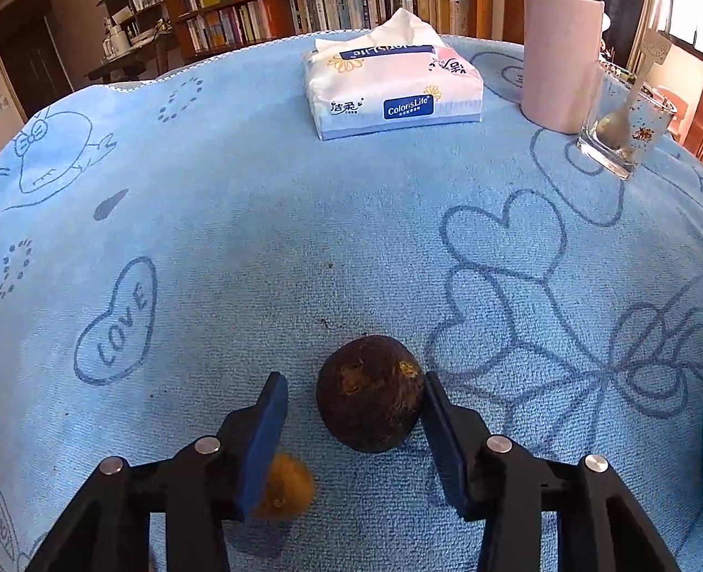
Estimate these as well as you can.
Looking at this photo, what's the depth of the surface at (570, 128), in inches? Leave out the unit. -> 8
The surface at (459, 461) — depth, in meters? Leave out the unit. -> 0.07
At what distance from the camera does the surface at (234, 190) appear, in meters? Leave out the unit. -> 0.20
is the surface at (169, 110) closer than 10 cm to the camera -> Nope
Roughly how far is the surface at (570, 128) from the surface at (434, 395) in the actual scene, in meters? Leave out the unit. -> 0.25
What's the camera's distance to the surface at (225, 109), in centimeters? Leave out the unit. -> 27
